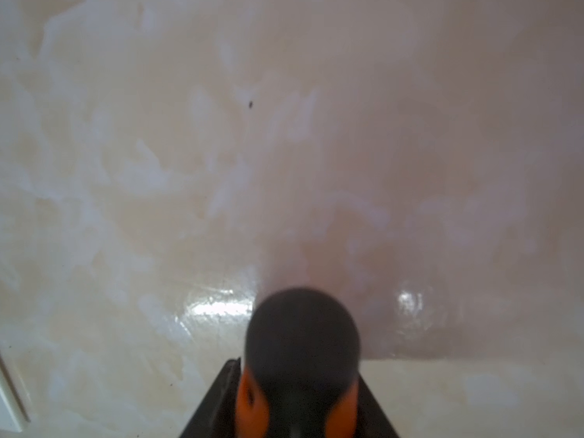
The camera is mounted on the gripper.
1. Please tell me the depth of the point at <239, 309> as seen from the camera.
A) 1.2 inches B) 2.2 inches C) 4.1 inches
C) 4.1 inches
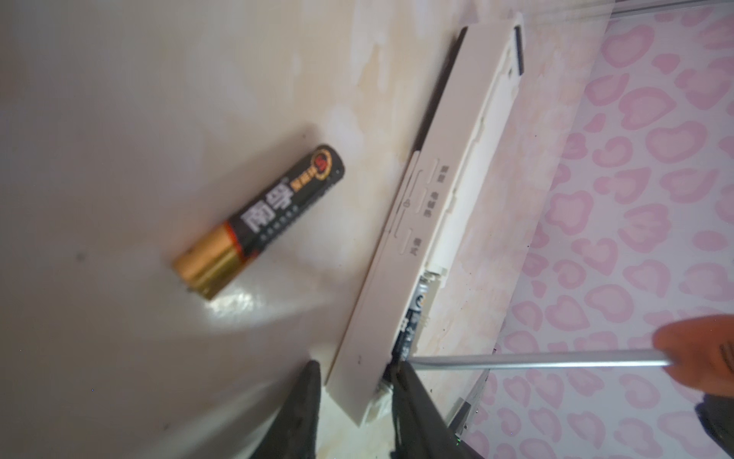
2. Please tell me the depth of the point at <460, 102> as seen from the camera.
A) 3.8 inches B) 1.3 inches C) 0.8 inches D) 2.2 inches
A) 3.8 inches
